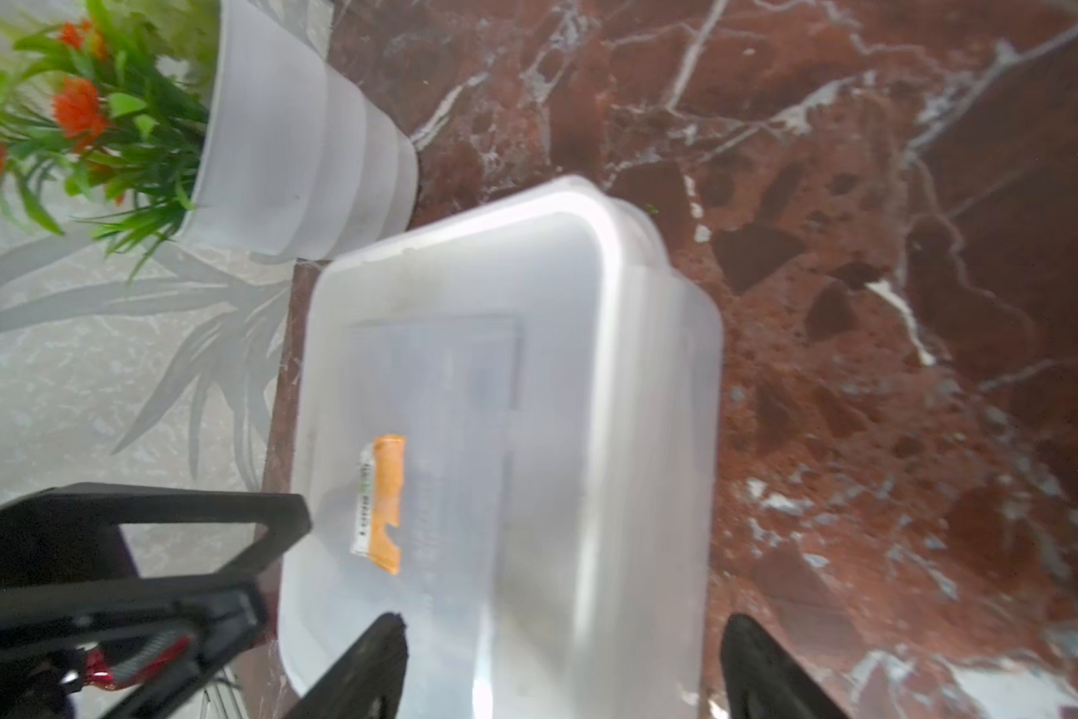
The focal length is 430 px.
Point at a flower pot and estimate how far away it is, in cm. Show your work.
Pixel: (307, 169)
Opposite edges: (209, 119), (416, 159)
Apparent size = √((416 − 209)² + (159 − 119)²) = 211 px
Real size ≈ 11.8 cm
Depth = focal length × real size / apparent size = 430 × 11.8 / 211 = 24.0 cm
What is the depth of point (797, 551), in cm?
13.6
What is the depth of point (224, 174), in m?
0.214
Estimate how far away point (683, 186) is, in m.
0.172
